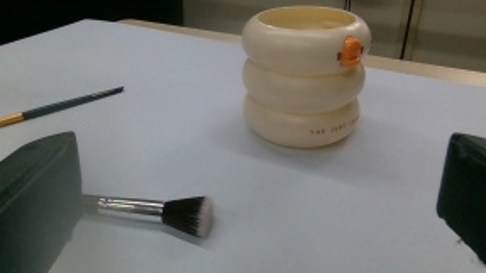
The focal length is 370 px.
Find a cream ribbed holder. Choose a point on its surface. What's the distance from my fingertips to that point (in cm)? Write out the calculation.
Where the fingertips would meet: pixel (255, 140), depth ≈ 11.2 cm
Cream ribbed holder: pixel (305, 41), depth ≈ 26.0 cm
Forward = object depth - fingertip depth = 26.0 - 11.2 = 14.8 cm
Right of the fingertips ≈ 4.7 cm
Down from the fingertips ≈ -6.1 cm
Straight-line distance = √(forward² + right² + down²) = √(14.8² + 4.7² + (-6.1)²) = 16.7 cm
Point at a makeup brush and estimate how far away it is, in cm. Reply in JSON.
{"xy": [183, 214], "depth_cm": 22.6}
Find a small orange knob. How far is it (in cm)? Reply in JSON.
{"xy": [353, 48], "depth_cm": 26.1}
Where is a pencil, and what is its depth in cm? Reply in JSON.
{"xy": [14, 117], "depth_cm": 36.2}
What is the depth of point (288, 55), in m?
0.266
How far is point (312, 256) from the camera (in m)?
0.211
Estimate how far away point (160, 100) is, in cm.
39.8
